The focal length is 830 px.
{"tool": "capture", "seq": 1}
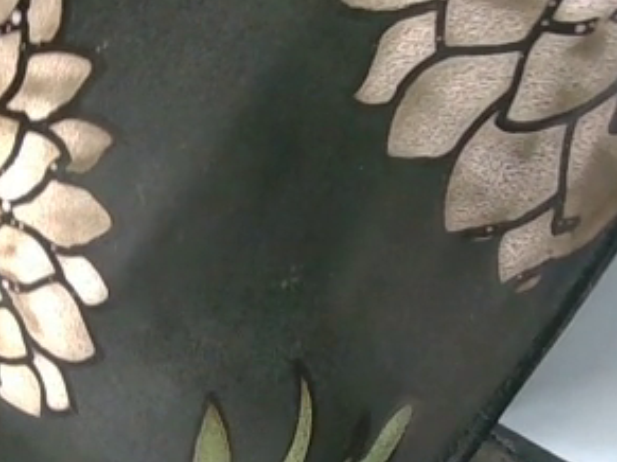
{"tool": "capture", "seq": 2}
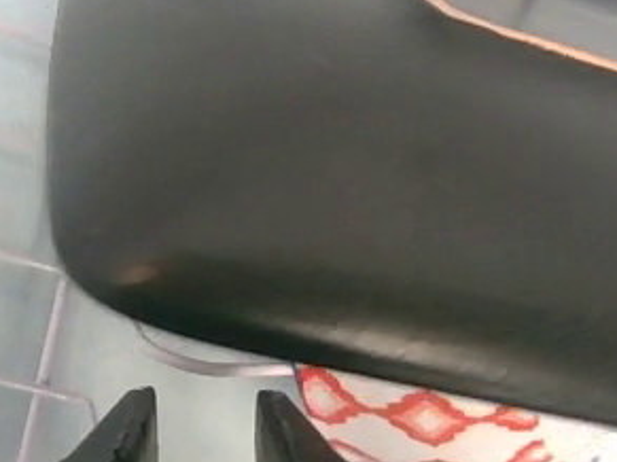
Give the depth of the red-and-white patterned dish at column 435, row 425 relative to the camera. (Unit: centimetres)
roughly 15 centimeters
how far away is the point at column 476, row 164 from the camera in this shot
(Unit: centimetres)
roughly 9 centimeters
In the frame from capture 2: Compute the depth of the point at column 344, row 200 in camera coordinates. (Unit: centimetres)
roughly 8 centimeters
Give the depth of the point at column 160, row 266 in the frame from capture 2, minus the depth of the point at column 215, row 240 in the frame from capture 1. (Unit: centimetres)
-8 centimeters
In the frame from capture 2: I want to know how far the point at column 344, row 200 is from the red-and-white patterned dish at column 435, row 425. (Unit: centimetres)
roughly 8 centimeters
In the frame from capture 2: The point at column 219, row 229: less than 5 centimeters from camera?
no
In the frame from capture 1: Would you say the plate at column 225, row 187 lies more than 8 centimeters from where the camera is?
yes
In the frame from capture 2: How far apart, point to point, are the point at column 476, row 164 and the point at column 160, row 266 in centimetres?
roughly 4 centimeters
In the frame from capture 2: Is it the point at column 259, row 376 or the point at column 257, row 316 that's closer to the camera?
the point at column 257, row 316
